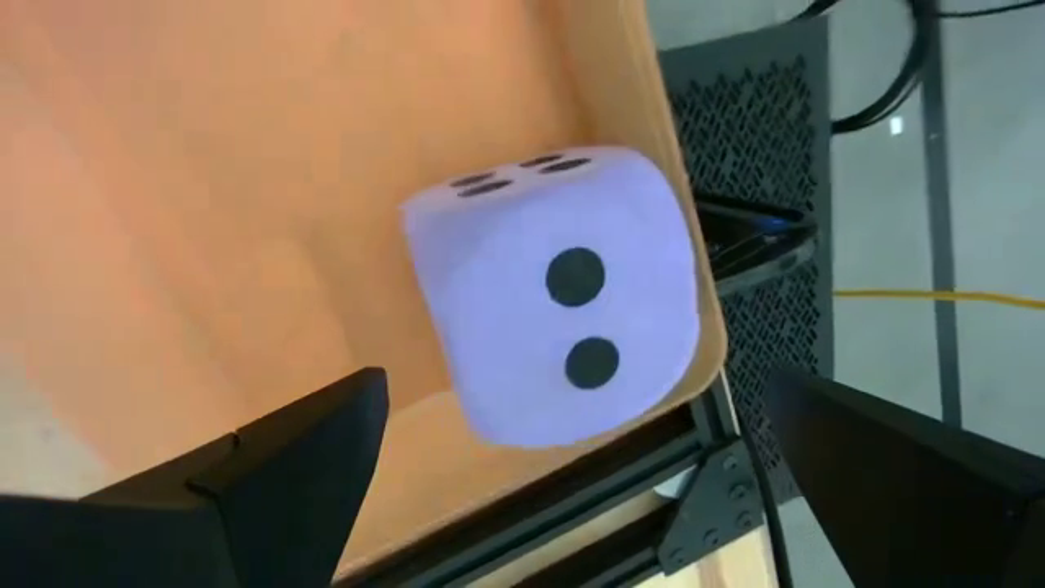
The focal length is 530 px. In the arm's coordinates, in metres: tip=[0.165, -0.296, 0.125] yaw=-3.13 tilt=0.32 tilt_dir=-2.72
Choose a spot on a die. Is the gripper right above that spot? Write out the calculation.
Die: pixel (549, 239)
Going straight down, the gripper lands at: (525, 336)
Gap right in the picture: about 0.006 m
Gap up in the picture: about 0.026 m
Picture right, in the arm's axes = (cos(yaw), sin(yaw)) = (cos(-3.13), sin(-3.13)) = (-1.000, -0.012)
Picture up, in the arm's axes = (-sin(yaw), cos(yaw)) = (0.012, -1.000)
Move = gap right * picture right + gap up * picture up = 0.006 * (-1.000, -0.012) + 0.026 * (0.012, -1.000) = (-0.006, -0.026) m
Target = tip + move = (0.165, -0.296) + (-0.006, -0.026) = (0.159, -0.322) m
Distance to move = sqrt((-0.006)^2 + (-0.026)^2) = 0.027 m
Lined up (within 0.02 m)? 0.027 >= 0.02, so no
